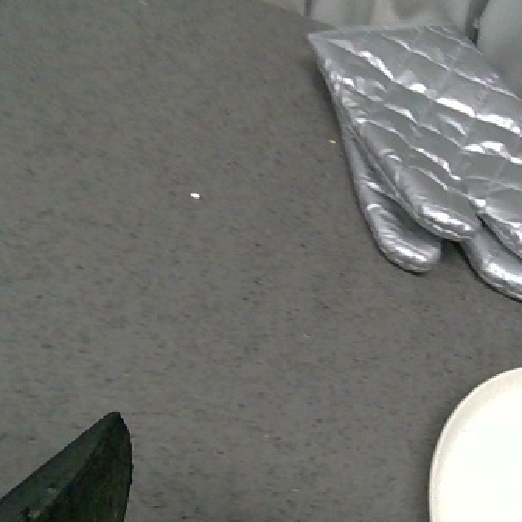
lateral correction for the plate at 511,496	Right
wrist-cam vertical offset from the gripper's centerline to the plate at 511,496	Down 18.8 cm
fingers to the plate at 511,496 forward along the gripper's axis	16.5 cm
